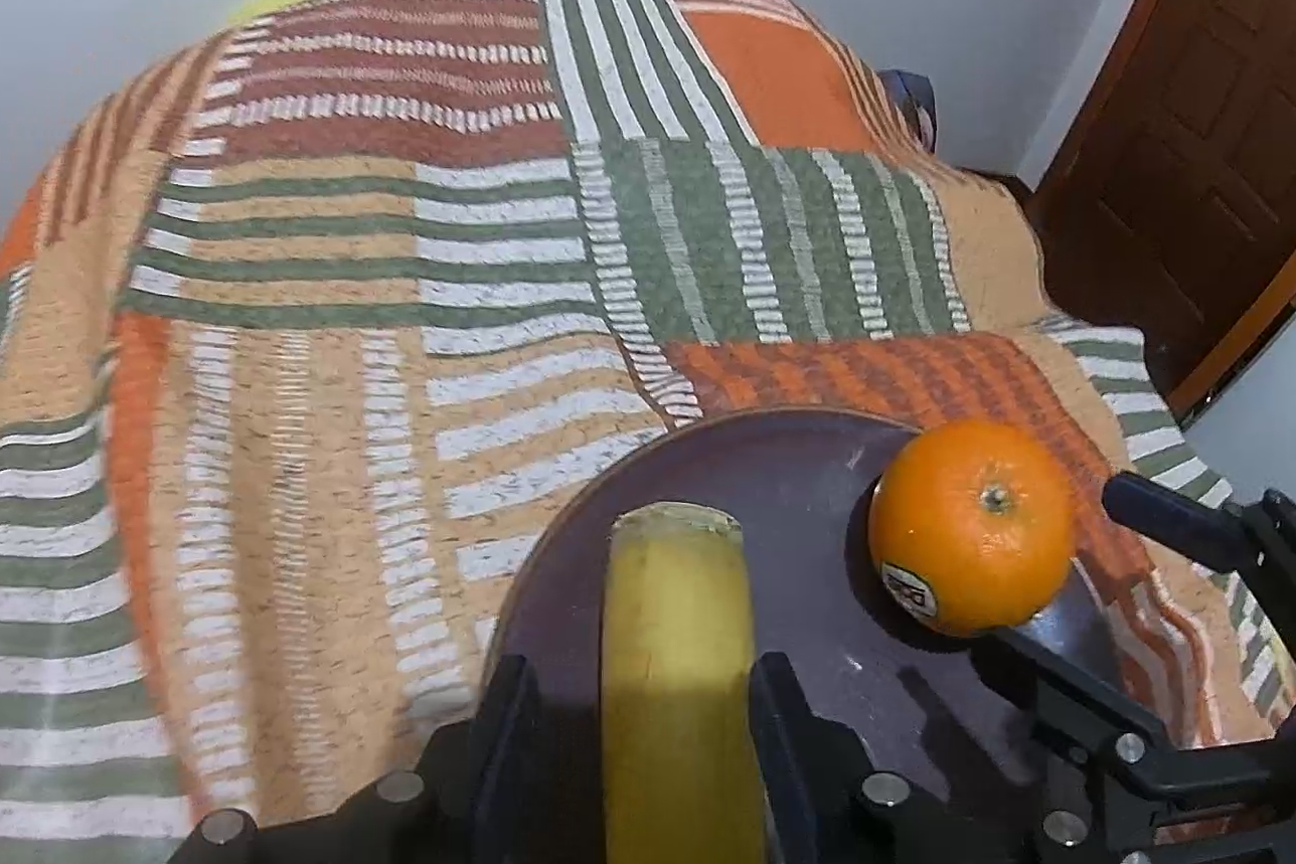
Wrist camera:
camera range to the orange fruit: 0.143 metres
